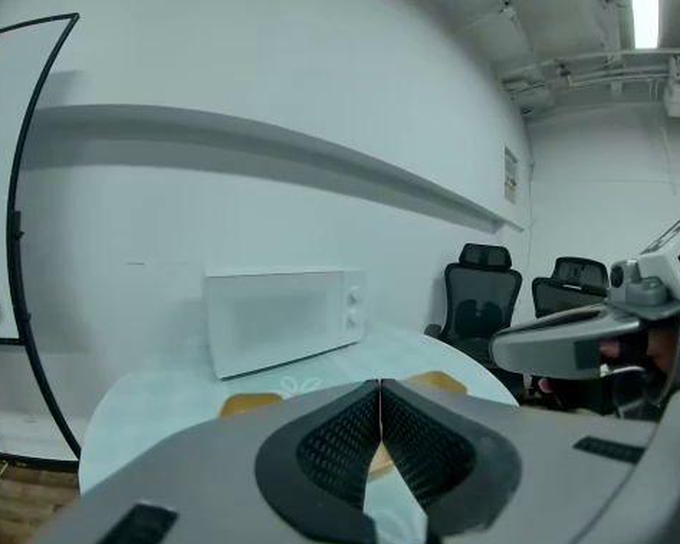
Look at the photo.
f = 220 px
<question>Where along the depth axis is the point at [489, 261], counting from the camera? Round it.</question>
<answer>4 ft.</answer>
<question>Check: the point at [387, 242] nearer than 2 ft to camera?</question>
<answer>No.</answer>
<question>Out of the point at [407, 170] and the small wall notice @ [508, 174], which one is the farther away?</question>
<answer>The small wall notice @ [508, 174].</answer>
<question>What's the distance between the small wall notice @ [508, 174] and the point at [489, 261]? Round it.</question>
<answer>4 ft.</answer>
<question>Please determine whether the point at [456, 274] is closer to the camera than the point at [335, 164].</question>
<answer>No.</answer>
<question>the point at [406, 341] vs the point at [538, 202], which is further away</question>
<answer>The point at [538, 202].</answer>
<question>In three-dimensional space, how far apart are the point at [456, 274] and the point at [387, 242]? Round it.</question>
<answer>2 ft.</answer>
